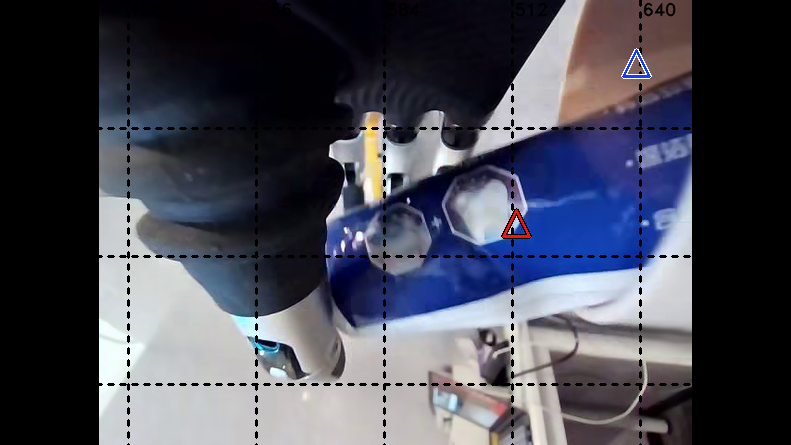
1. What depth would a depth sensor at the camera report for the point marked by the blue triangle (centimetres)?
approximately 16.1 centimetres
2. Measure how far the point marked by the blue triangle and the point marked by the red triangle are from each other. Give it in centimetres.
approximately 15.9 centimetres
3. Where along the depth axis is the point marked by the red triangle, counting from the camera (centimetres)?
approximately 8.8 centimetres
